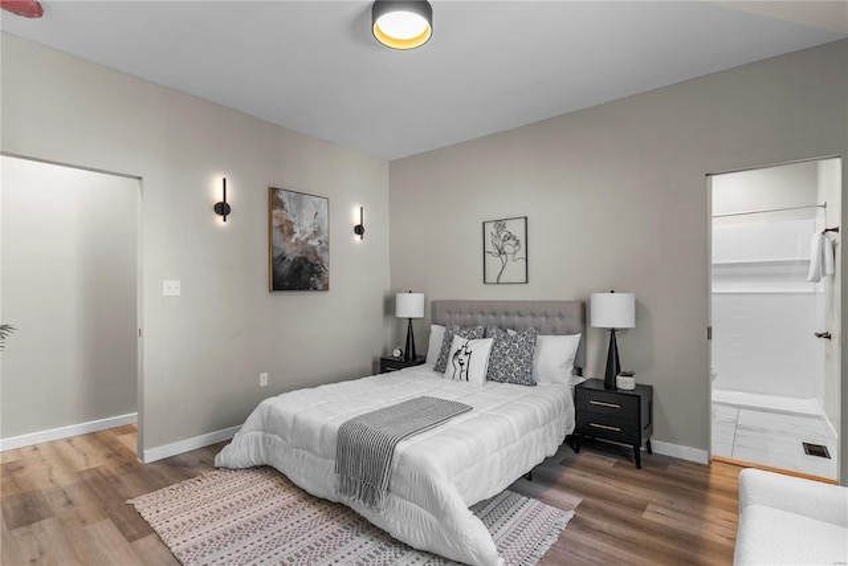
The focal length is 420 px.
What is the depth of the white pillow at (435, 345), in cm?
425.8
